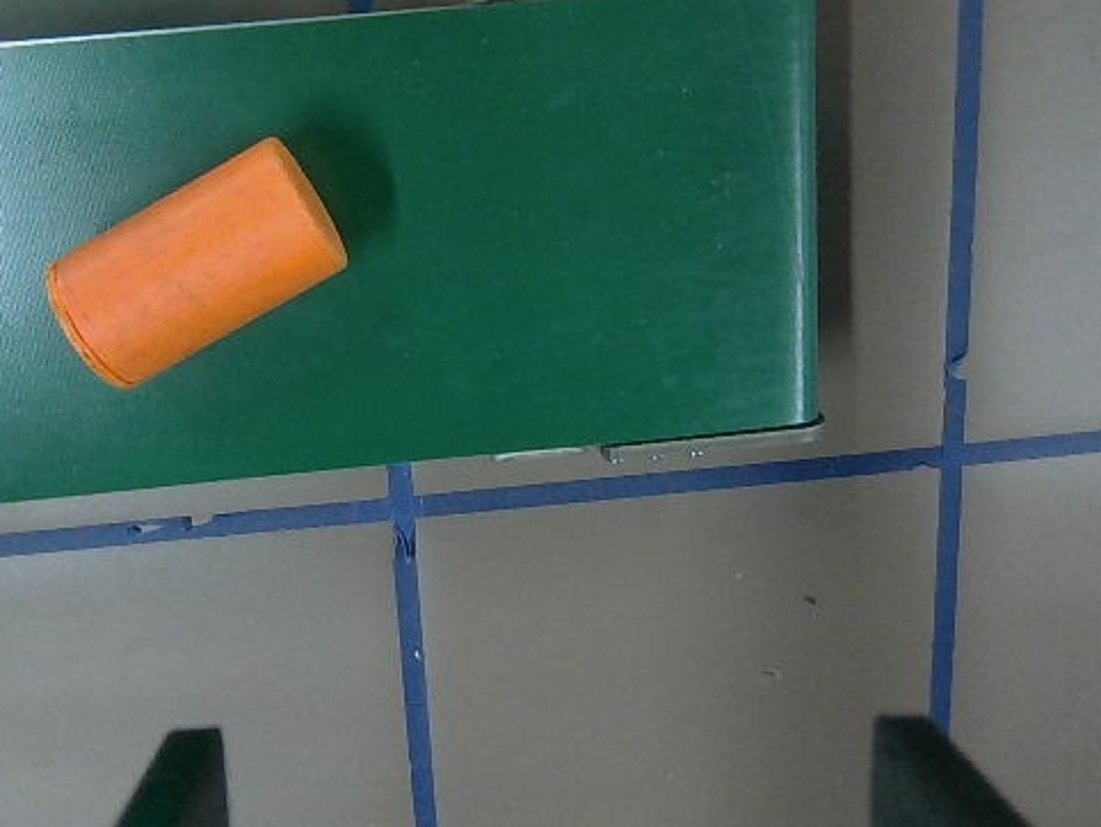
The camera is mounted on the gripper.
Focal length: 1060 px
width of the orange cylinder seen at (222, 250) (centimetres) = 4.6
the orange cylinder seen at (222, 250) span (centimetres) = 8.8
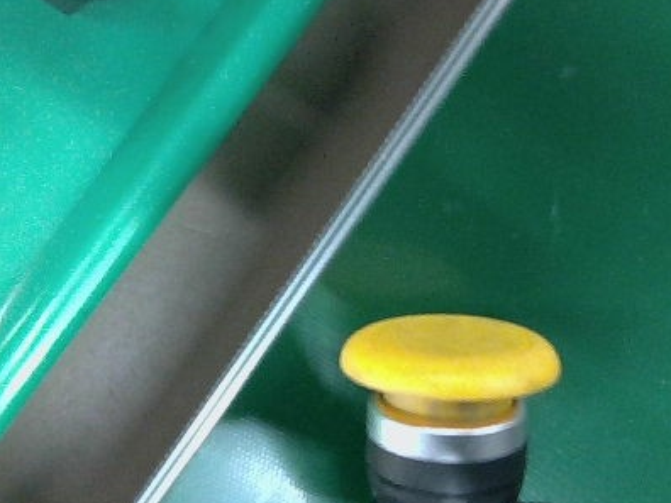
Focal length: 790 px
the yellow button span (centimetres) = 4.0
